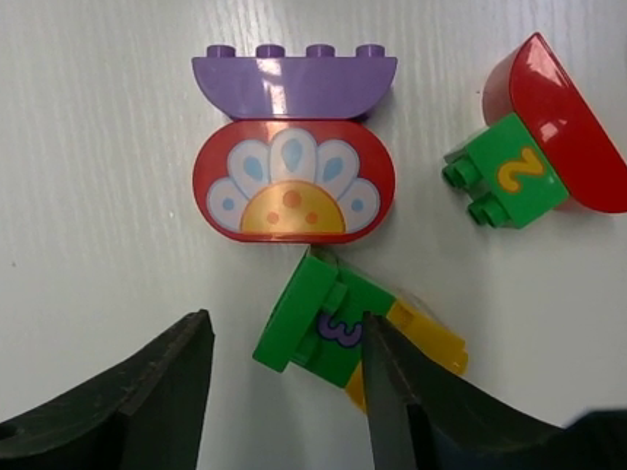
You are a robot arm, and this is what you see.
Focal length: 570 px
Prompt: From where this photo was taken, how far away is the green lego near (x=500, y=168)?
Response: ~7 in

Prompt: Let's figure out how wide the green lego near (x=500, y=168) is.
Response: ~1 in

